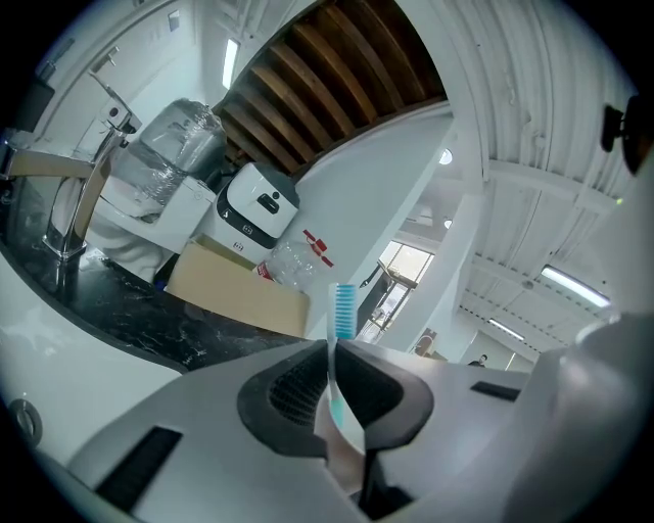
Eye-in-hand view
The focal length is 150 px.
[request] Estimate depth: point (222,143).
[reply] 0.796 m.
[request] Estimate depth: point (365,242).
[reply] 0.739 m.
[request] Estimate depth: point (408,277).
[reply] 6.425 m.
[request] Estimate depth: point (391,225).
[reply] 0.720 m.
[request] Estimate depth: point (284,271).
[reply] 0.681 m.
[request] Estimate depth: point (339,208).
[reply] 1.030 m.
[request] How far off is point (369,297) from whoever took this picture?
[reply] 1.272 m.
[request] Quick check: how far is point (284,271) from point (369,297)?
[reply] 0.848 m.
